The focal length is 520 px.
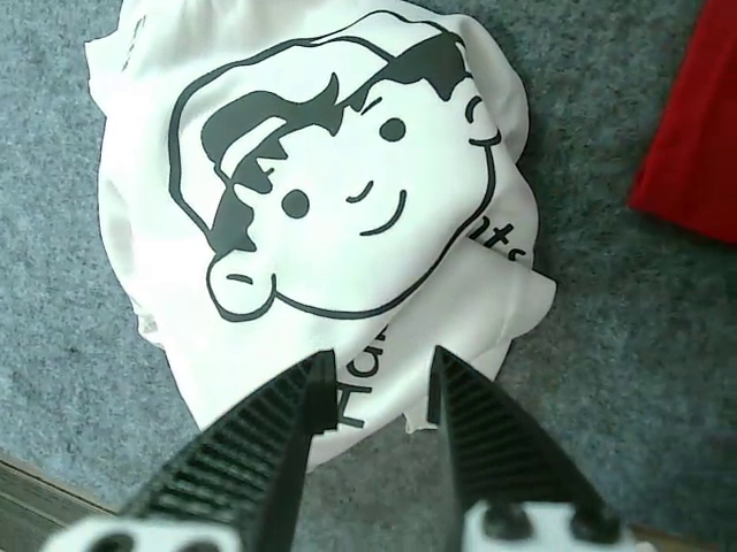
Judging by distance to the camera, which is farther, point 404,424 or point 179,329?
point 404,424

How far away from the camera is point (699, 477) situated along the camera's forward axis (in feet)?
0.69

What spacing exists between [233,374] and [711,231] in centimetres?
19.1

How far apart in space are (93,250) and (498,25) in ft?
0.77

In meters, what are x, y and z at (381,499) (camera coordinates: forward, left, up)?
(0.249, -0.007, -0.106)

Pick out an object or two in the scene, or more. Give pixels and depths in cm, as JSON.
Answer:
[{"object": "bunched white shirt", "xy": [324, 173], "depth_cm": 18.4}]

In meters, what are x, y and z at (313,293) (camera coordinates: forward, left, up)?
(0.175, 0.018, -0.006)

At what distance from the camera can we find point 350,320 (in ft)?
0.56

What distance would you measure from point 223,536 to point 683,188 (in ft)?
0.68

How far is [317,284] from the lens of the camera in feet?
0.57

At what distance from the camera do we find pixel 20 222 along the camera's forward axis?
29.9 centimetres

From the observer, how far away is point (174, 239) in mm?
202

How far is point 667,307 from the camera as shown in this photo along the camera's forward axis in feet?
0.69

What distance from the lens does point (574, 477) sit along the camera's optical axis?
3.33 inches

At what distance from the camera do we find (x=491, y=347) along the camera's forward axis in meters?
0.19

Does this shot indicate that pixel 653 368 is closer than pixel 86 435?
Yes

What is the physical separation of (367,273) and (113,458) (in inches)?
8.27

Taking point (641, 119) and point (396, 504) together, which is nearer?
point (641, 119)
